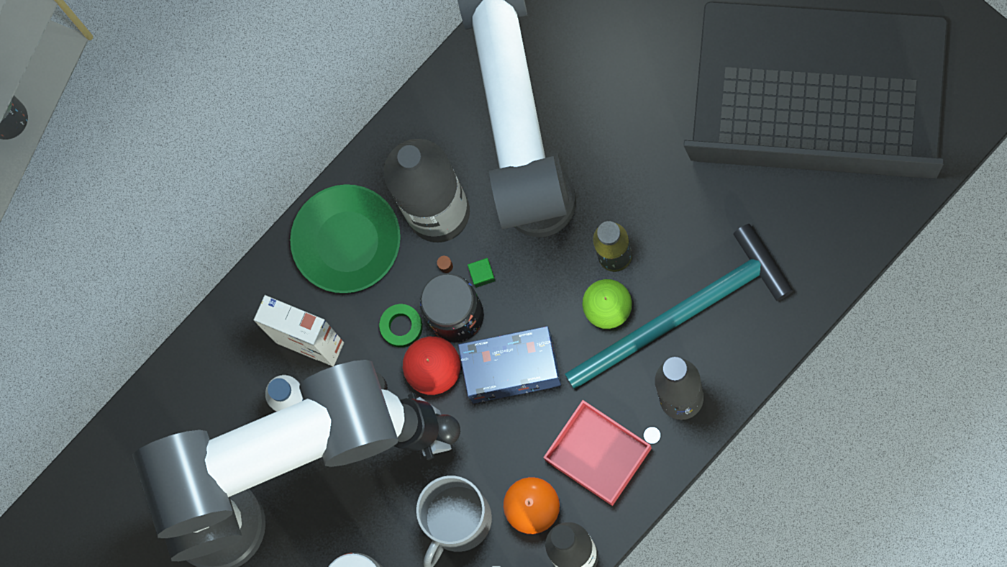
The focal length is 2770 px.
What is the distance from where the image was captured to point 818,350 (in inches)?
179.28

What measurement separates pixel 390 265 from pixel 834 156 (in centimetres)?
64.3

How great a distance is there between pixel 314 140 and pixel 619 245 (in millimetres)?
1132

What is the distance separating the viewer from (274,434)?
3.45 m

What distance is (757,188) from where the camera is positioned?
3.82 metres

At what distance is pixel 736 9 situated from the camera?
3860mm

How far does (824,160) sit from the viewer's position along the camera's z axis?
11.995 ft

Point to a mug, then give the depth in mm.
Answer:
(452, 516), 3763 mm

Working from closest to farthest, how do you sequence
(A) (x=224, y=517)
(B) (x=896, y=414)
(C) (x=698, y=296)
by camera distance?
(A) (x=224, y=517)
(C) (x=698, y=296)
(B) (x=896, y=414)

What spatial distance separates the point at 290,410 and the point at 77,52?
1.50 metres

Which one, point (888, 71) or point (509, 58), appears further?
point (888, 71)

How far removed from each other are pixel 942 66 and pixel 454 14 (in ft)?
3.80

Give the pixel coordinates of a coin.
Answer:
(652, 435)

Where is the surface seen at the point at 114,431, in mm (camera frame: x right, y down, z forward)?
(-538, 205, 3837)

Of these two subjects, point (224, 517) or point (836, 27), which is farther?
point (836, 27)

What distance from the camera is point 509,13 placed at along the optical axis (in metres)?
3.57

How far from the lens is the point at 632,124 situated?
12.642ft

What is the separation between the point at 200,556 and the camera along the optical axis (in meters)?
3.67

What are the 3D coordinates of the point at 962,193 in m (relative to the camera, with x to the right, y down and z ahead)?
(0.758, -0.148, 4.583)
